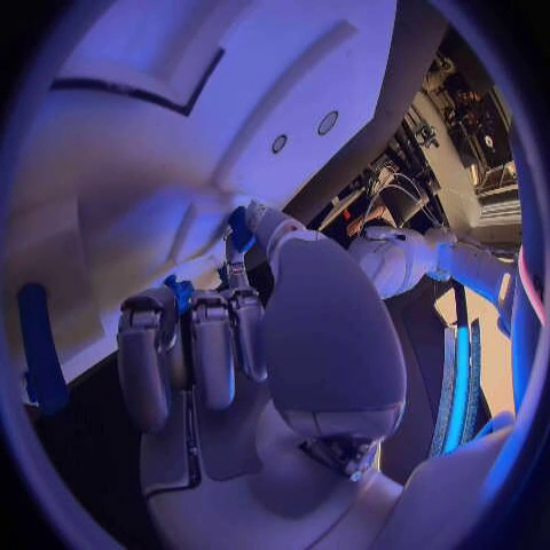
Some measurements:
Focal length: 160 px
How far into the scene is the spot at pixel x=251, y=172, counting from the camera? -> The camera is 9.9 centimetres from the spot at pixel x=251, y=172.
How far into the scene is the spot at pixel x=136, y=280, counting from the camera? -> The camera is 9.6 centimetres from the spot at pixel x=136, y=280.
How far into the scene is the spot at pixel x=353, y=190, counting from the camera? -> The camera is 123.3 centimetres from the spot at pixel x=353, y=190.
How far into the scene is the spot at pixel x=141, y=233, counting from the camera? -> The camera is 7.3 centimetres from the spot at pixel x=141, y=233.
How far into the scene is the spot at pixel x=402, y=235, counting from the camera? -> The camera is 21.3 centimetres from the spot at pixel x=402, y=235.
How far into the scene is the spot at pixel x=253, y=159, counting from the camera? -> The camera is 9.0 centimetres from the spot at pixel x=253, y=159.
